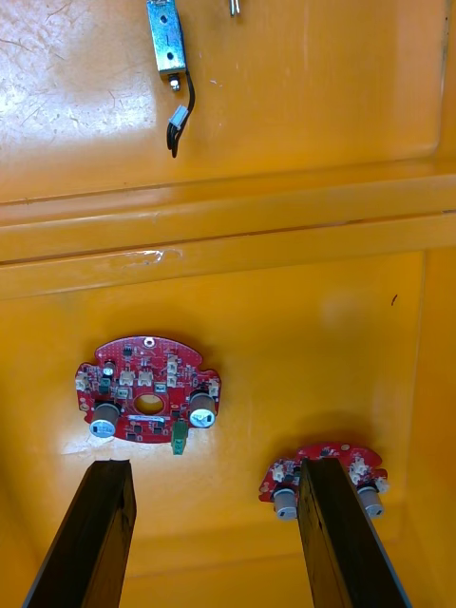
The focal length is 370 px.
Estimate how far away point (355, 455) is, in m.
0.262
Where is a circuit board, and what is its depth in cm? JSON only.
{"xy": [128, 376], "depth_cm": 23.2}
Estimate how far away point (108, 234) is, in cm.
15.2
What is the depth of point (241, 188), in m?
0.186
